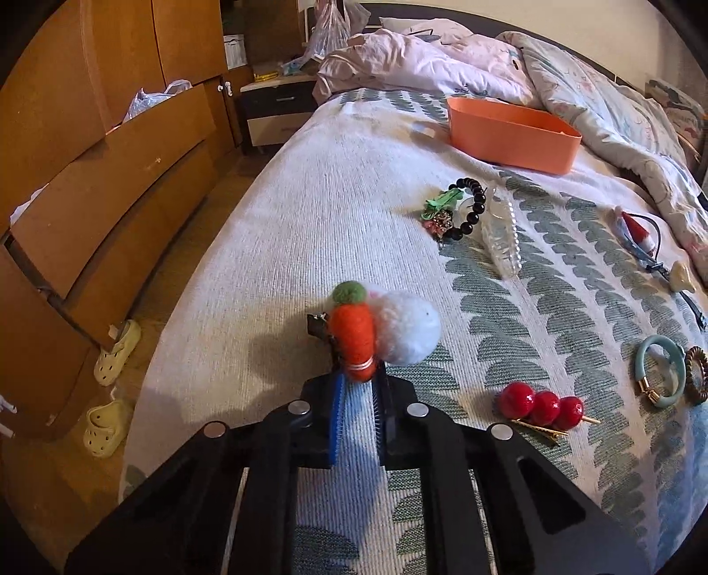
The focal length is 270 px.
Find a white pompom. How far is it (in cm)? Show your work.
Pixel: (406, 320)
Endpoints: (401, 291), (412, 364)
Apparent size = sqrt((412 - 401)^2 + (364 - 291)^2) = 74 px
Physical size ≈ 3.0 cm
Depth = focal length * physical size / apparent size = 270 * 3.0 / 74 = 10.9 cm
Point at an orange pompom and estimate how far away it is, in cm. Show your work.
Pixel: (350, 322)
Endpoints: (339, 348), (375, 334)
Apparent size = sqrt((375 - 339)^2 + (348 - 334)^2) = 39 px
Physical size ≈ 1.3 cm
Depth = focal length * physical size / apparent size = 270 * 1.3 / 39 = 9.0 cm
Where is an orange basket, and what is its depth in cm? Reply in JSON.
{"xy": [498, 132], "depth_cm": 26.7}
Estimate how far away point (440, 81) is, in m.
0.566
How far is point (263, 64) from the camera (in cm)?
115.9
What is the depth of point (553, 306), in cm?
16.0
